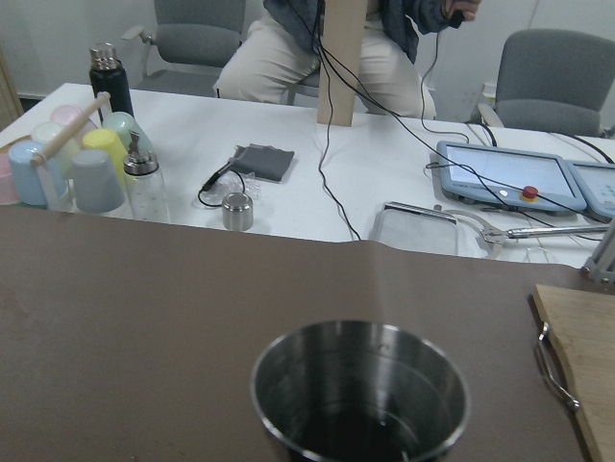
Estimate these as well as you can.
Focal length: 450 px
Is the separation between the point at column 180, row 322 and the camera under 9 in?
No

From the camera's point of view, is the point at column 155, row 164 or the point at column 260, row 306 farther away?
That would be the point at column 155, row 164.

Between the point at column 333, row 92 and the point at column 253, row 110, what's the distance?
Just about 9 in.

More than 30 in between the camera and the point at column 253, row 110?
Yes

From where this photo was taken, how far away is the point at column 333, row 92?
The depth is 44 in.

